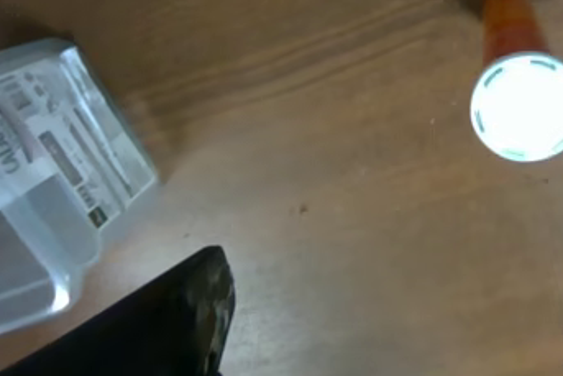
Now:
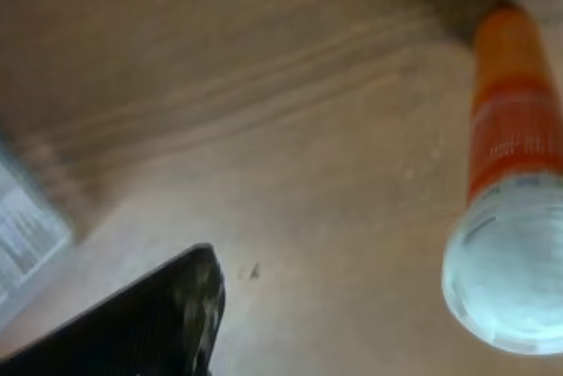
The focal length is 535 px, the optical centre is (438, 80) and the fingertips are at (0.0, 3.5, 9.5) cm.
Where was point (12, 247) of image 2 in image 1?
[122, 175]
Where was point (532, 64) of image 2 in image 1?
[525, 15]
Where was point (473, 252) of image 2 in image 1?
[490, 88]
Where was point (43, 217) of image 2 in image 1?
[140, 158]
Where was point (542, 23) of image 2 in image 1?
out of view
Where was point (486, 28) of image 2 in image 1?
[492, 1]
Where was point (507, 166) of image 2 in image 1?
[508, 51]
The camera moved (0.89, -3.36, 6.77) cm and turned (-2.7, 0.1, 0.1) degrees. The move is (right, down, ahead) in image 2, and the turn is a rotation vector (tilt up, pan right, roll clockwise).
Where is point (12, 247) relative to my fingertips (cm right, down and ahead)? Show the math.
Match in image 1: (122, 175)
Lens distortion: small
With the camera's turn undone = (122, 175) rotated by (2.7, -0.1, -0.1) degrees = (123, 150)
Shift in x = 123 - 12 = 111 px
Pixels from centre = 123 - 438 = -315 px
Depth = (focal length * move right - pixels from centre * move ahead) / shift = (535 * 0.89 - (-315) * 6.77) / 111 = (476.15 - (-2132.55)) / 111 = 2608.7 / 111 = 23.5 cm
Right of the camera ~ -19.0 cm
Down from the camera ~ 7.4 cm
Offset = (right, down, depth) - fingertips = (-19.0, 7.4, 23.5) - (0.0, 3.5, 9.5) = (-19.0, 3.9, 14.0) cm
If I closed now, would that point be between the fingertips? no
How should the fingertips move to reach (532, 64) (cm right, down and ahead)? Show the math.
Match in image 1: (525, 15)
Lens distortion: small
With the camera's turn undone = (525, 15) rotated by (2.7, -0.1, -0.1) degrees = (525, -11)
Shift in y = -11 - 64 = -75 px
Pixels from centre = -11 - 80 = -91 px
Depth = (focal length * move down - pixels from centre * move ahead) / shift = (535 * (-3.36) - (-91) * 6.77) / (-75) = (-1797.6 - (-616.07)) / (-75) = -1181.53 / (-75) = 15.8 cm
Right of the camera = (x - centre x) * depth / focal length = (532 - 438) * 15.8 / 535 = 2.8 cm
Down from the camera = (y - centre y) * depth / focal length = (64 - 80) * 15.8 / 535 = -0.5 cm
Offset = (right, down, depth) - fingertips = (2.8, -0.5, 15.8) - (0.0, 3.5, 9.5) = (2.8, -4.0, 6.3) cm
If I closed now, would that point be between the fingertips? no
